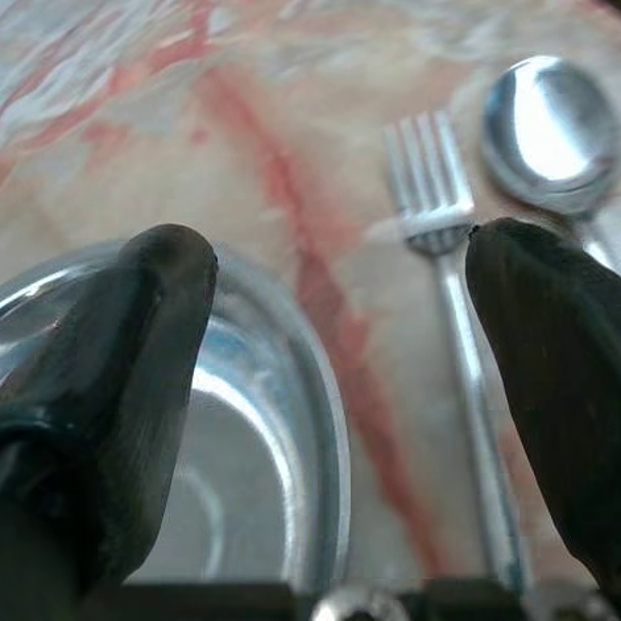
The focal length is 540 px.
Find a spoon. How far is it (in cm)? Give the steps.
Pixel: (553, 120)
Edges: (483, 153), (619, 164)
Size in pixels = √((619 - 483)² + (164 - 153)²) = 136 px
Real size ≈ 4.4 cm
Distance from the camera = focal length · real size / size in pixels = 540 · 4.4 / 136 = 17.5 cm
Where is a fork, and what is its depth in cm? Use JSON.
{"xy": [435, 186], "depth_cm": 18.4}
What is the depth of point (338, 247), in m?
0.184
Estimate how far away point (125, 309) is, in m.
0.065
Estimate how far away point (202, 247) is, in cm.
9.5
